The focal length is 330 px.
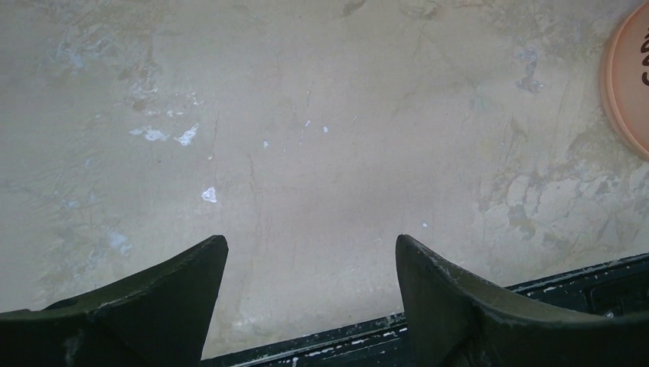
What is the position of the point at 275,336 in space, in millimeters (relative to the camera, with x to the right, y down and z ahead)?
(-61, 170, 374)

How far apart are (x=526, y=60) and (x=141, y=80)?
1.546 feet

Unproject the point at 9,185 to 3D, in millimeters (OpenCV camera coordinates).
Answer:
(-338, -2, 345)

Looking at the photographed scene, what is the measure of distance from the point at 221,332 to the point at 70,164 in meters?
0.25

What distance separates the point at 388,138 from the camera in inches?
15.62

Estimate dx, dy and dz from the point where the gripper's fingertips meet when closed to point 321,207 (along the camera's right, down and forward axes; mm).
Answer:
(-1, 0, 236)

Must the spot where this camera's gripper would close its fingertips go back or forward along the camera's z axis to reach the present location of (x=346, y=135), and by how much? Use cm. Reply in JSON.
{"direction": "forward", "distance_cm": 24.3}

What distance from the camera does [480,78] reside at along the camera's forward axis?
41.3 centimetres

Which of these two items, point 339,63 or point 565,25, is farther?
point 565,25

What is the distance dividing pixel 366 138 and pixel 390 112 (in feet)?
0.15

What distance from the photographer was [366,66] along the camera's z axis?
39.6cm

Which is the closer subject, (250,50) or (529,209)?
(250,50)

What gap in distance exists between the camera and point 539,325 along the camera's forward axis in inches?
1.97

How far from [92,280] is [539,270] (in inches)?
20.78

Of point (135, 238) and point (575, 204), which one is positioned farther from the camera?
point (575, 204)

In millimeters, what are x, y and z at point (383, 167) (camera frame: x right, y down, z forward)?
(64, -23, 395)

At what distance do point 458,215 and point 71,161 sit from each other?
0.45 metres

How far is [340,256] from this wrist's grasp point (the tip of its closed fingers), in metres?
0.24

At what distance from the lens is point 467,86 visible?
1.348 ft

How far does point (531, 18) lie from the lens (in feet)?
1.39

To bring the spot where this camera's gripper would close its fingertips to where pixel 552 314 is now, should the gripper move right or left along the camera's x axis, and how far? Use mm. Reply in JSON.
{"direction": "right", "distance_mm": 51}

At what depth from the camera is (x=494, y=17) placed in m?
0.42

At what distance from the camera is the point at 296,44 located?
387 millimetres

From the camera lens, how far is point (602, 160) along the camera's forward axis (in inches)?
16.92

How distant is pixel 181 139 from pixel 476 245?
1.222 ft
